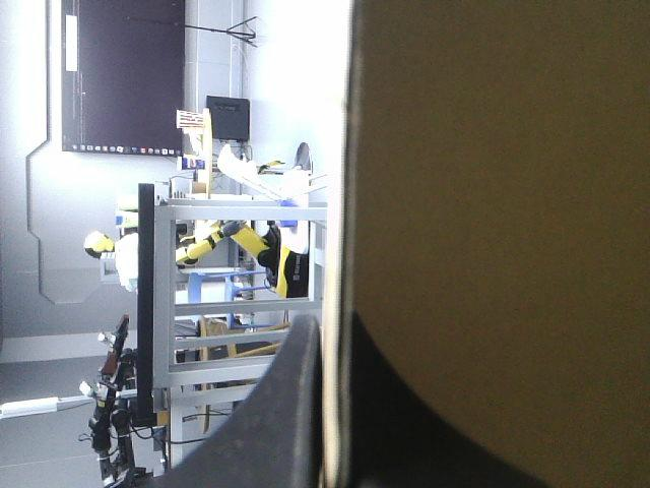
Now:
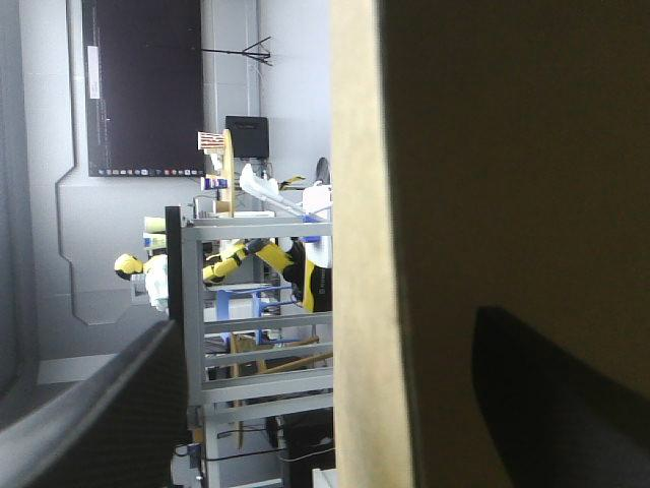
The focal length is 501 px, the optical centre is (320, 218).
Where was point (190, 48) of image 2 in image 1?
[173, 23]
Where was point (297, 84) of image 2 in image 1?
[280, 68]
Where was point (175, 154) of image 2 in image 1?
[152, 132]
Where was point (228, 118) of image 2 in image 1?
[208, 98]
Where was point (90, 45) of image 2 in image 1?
[69, 14]
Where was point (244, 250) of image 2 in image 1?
[219, 233]
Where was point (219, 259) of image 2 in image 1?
[193, 241]
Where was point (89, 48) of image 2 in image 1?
[68, 17]
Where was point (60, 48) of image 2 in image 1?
[36, 16]
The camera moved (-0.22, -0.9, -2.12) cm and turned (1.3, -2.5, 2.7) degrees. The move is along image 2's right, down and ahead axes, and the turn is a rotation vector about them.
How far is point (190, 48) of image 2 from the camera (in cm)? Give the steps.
Match in image 1: (173, 23)
Lens distortion: small
With the camera's turn undone = (173, 23) rotated by (-1.3, 2.5, -2.7) degrees = (189, 45)
Parallax in y = 45 - 48 = -3 px, too small to triangulate
Estimated depth ~ 521.2 cm
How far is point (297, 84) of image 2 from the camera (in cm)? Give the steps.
Match in image 1: (280, 68)
Lens distortion: small
With the camera's turn undone = (280, 68) rotated by (-1.3, 2.5, -2.7) degrees = (295, 82)
Parallax in x = 295 - 297 = -2 px, too small to triangulate
Estimated depth ~ 462.7 cm
